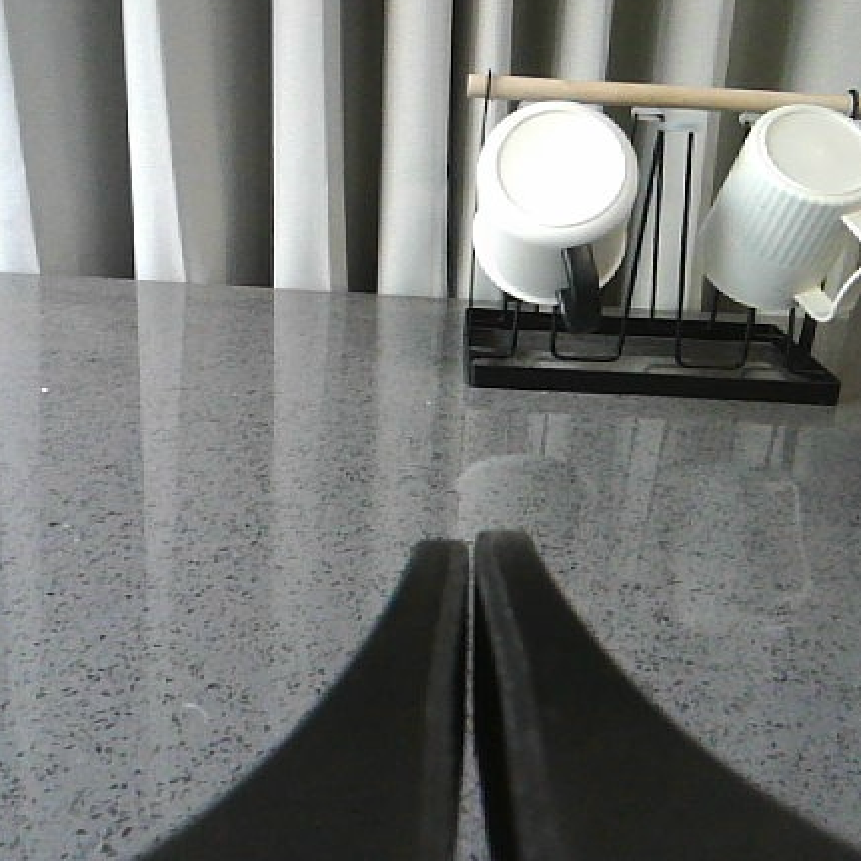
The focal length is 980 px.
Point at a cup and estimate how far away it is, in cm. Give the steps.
Location: (804, 178)
Edge pixels: (761, 309), (856, 124)
Size in pixels = √((856 − 761)² + (309 − 124)²) = 208 px
True size ≈ 11.7 cm
Depth = focal length × true size ÷ size in pixels = 980 × 11.7 ÷ 208 = 55.1 cm
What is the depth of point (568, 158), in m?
0.521
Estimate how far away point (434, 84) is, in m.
0.721
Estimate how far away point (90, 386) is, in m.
0.535
